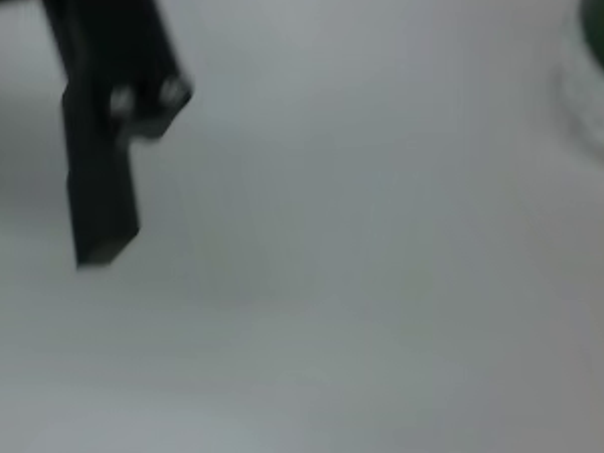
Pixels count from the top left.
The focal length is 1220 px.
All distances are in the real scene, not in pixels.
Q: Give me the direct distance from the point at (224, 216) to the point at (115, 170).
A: around 10.2 centimetres
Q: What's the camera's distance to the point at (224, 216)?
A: around 31.7 centimetres
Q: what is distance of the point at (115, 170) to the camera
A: around 21.5 centimetres
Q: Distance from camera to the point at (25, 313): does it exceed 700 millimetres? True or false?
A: false
